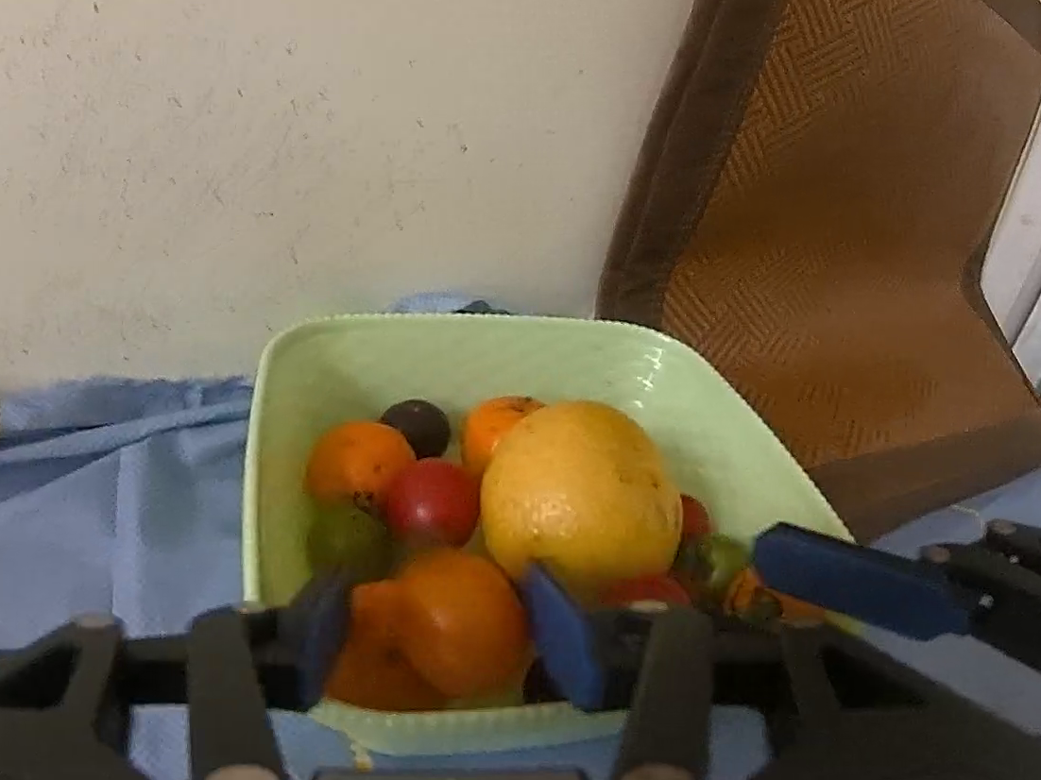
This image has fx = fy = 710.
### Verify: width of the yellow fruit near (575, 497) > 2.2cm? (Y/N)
Y

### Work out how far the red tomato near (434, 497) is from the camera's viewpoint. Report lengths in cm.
The red tomato near (434, 497) is at a depth of 20.4cm.

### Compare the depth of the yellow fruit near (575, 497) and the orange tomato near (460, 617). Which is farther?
Between the yellow fruit near (575, 497) and the orange tomato near (460, 617), the one lying at greater depth is the yellow fruit.

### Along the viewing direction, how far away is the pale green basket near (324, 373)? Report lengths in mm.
In this image, the depth of the pale green basket near (324, 373) is roughly 251mm.

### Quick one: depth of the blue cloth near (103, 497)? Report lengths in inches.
The blue cloth near (103, 497) appears at a camera distance of 8.7in.

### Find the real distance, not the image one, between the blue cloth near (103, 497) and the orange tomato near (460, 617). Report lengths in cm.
distance from the blue cloth near (103, 497) to the orange tomato near (460, 617) is roughly 14.1cm

